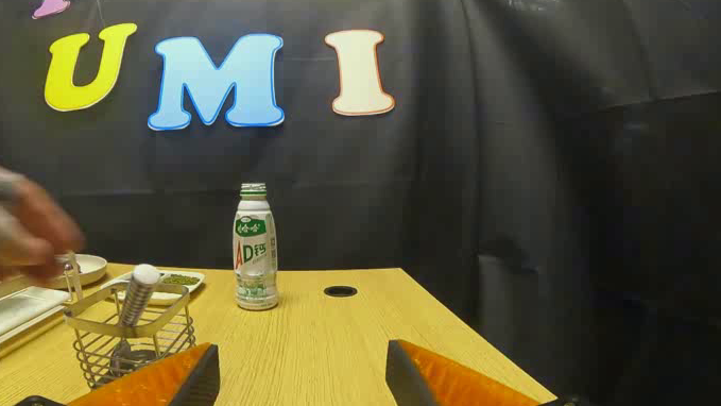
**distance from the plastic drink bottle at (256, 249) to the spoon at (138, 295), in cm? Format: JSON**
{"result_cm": 32.5}

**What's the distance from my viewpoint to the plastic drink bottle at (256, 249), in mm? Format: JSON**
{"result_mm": 453}

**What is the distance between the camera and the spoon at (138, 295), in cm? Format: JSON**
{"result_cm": 13.2}

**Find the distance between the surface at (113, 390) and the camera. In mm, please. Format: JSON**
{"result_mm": 79}

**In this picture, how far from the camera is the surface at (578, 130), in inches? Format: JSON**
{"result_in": 23.0}

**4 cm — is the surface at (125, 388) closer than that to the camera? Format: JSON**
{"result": false}

